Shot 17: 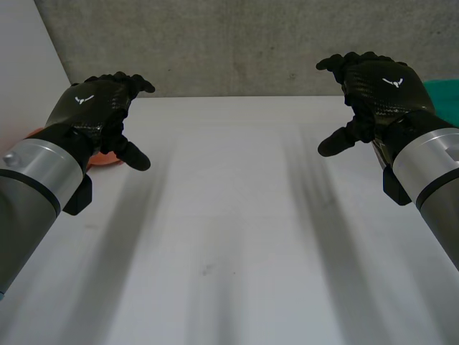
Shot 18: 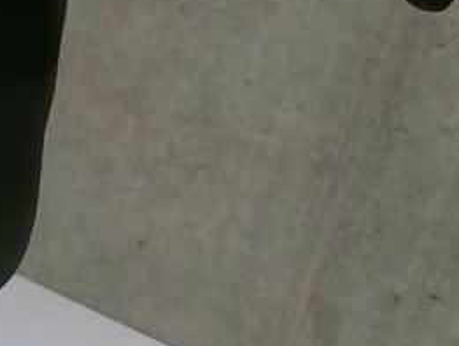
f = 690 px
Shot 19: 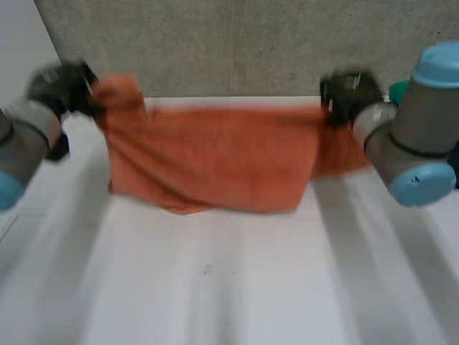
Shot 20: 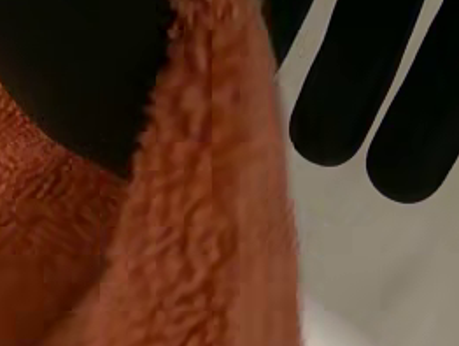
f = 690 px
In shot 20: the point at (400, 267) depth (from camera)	556 mm
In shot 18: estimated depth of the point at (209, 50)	807 mm
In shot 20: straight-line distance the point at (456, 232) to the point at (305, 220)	129 mm
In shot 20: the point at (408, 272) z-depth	553 mm
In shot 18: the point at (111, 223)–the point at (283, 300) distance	238 mm
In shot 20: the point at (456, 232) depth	537 mm
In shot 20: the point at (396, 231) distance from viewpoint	557 mm
